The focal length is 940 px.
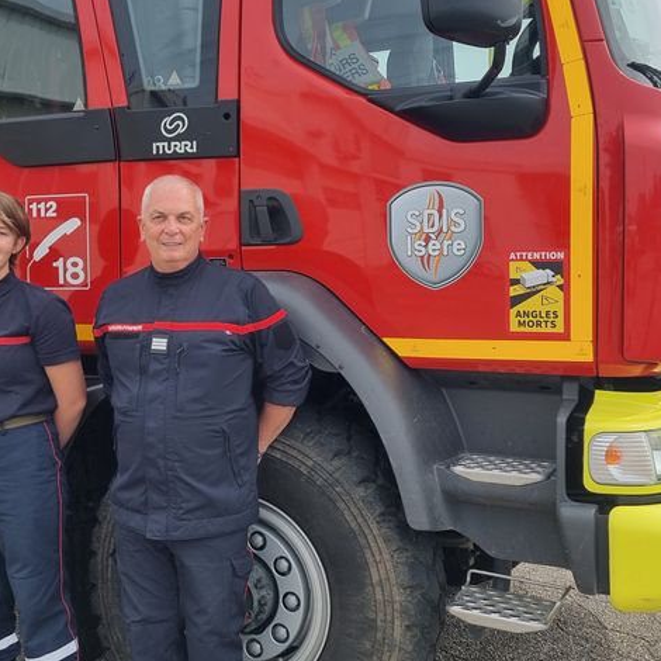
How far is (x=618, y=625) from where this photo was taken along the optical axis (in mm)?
3864

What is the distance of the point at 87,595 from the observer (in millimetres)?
3066

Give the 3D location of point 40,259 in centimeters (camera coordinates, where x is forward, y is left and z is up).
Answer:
(303, 95, 23)

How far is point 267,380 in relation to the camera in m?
2.55

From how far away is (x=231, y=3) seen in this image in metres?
2.75

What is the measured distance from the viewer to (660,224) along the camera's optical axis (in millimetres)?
2396

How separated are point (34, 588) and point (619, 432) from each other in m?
1.67

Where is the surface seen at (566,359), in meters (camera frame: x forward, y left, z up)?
(2.51, -0.61, -0.07)

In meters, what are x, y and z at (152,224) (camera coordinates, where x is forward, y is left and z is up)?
(2.48, 0.48, 0.28)

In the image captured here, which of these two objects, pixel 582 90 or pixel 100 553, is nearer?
pixel 582 90

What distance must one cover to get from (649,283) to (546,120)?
1.60 feet

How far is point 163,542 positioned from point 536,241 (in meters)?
1.26

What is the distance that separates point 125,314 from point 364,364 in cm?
67

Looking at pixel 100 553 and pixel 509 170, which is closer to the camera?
pixel 509 170

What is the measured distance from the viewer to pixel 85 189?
2935mm

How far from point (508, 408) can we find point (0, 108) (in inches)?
74.9

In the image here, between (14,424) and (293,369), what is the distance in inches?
33.0

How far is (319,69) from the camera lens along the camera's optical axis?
2.67 meters

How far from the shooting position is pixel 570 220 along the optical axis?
2457mm

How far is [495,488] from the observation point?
2569 millimetres
